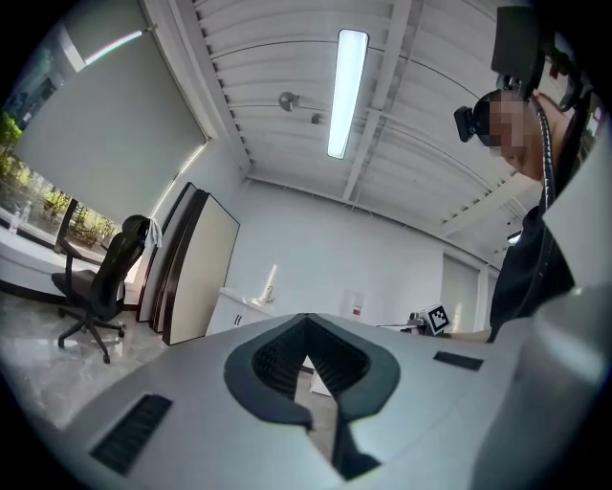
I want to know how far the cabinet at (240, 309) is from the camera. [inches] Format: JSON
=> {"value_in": 62.4}
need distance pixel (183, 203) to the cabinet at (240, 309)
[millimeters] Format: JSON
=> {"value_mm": 1549}
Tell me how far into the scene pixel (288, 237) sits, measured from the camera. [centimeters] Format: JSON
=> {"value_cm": 240.8}
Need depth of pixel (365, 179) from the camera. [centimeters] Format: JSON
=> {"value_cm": 207.8}
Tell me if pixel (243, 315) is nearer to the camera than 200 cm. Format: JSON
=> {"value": true}
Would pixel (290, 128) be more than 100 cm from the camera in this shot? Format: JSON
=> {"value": true}
